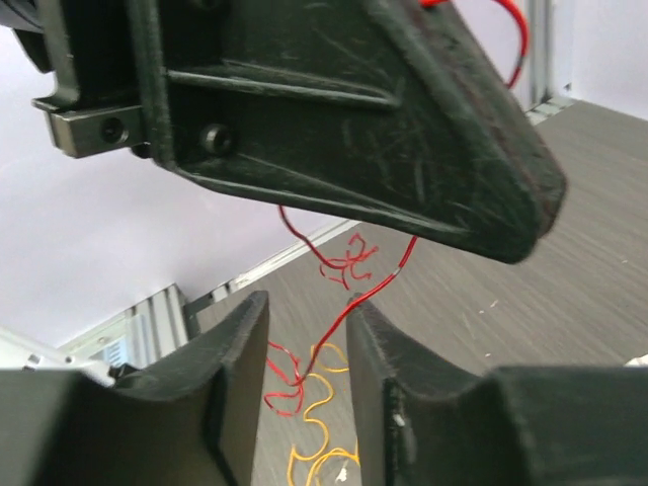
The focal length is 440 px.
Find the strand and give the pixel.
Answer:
(366, 292)

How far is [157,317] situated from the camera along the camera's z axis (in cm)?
66.5

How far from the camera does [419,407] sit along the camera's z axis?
0.05m

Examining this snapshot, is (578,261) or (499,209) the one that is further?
(578,261)

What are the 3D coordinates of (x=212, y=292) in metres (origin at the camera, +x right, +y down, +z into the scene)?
(-0.182, 0.080, 0.706)

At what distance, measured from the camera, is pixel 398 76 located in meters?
0.08

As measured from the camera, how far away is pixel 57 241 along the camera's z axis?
1.986 ft

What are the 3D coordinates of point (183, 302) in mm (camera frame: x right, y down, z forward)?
(-228, 96, 704)

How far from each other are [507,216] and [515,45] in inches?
31.24

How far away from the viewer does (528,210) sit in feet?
0.24

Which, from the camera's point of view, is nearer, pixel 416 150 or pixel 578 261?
pixel 416 150

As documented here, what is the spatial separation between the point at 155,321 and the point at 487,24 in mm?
698

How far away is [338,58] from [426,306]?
470mm

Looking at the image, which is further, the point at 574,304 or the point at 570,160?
the point at 570,160

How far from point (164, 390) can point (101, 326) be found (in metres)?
0.72

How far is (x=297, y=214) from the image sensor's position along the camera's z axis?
73.6 centimetres

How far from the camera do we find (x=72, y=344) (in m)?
0.69

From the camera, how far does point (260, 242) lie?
741 millimetres
